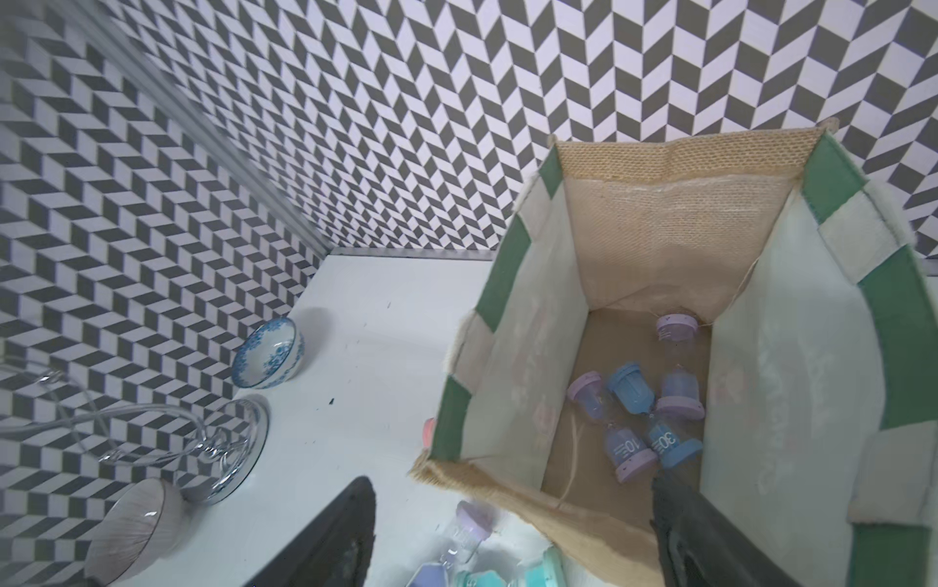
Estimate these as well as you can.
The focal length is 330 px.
<question>Work out how far left or right the blue hourglass at pixel x=631, y=388 is from the claw. Answer in centimeters. Digits only. Count left as positive.</question>
<answer>-14.2</answer>
<question>Along the approach axis only, how far from the fingertips to the blue hourglass at pixel x=631, y=388 (centimeters)? Digits only.</question>
<answer>18.9</answer>
